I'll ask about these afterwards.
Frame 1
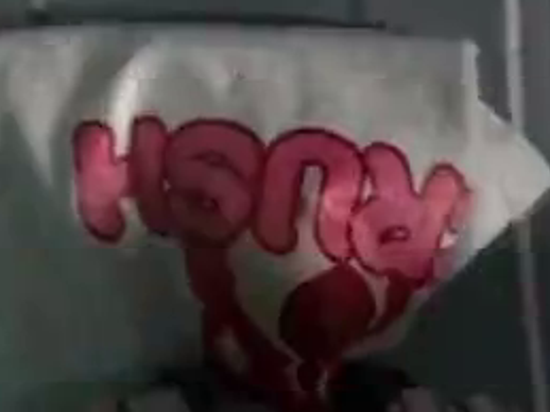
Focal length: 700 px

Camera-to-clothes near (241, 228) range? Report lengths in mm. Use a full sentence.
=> Looking through the camera, the clothes near (241, 228) are about 157 millimetres away.
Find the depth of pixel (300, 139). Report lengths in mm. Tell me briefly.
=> Pixel (300, 139) lies at roughly 154 millimetres from the camera.
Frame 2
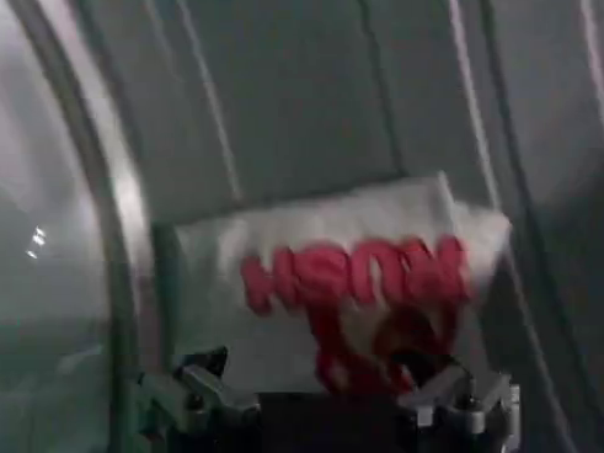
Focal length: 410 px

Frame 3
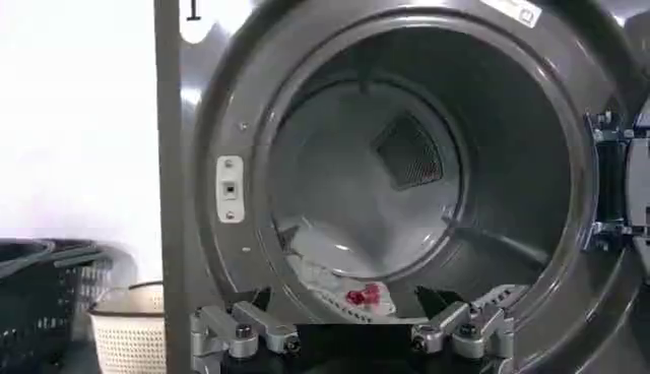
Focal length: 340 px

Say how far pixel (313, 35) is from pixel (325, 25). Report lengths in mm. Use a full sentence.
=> The real-world distance between pixel (313, 35) and pixel (325, 25) is approximately 8 millimetres.
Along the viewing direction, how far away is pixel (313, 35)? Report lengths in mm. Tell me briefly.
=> The distance between the lens and pixel (313, 35) is 173 millimetres.
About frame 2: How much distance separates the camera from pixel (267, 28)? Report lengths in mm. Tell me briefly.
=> Along the camera's viewing axis, pixel (267, 28) is 195 millimetres out.
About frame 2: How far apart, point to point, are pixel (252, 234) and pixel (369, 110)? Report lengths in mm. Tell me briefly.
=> The Euclidean distance from pixel (252, 234) to pixel (369, 110) measures 86 millimetres.
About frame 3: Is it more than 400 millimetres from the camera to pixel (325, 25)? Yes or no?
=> no
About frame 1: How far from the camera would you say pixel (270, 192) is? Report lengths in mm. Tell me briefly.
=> The distance between the lens and pixel (270, 192) is 155 millimetres.
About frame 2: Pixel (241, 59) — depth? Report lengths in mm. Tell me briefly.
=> Pixel (241, 59) is at a depth of 194 millimetres.
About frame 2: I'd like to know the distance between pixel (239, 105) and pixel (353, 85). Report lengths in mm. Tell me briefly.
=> From pixel (239, 105) to pixel (353, 85) it is 57 millimetres.
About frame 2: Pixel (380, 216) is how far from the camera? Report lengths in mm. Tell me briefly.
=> Pixel (380, 216) is at a depth of 196 millimetres.
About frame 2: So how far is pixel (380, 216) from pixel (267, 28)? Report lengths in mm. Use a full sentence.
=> The vector from pixel (380, 216) to pixel (267, 28) has a length of 105 millimetres.
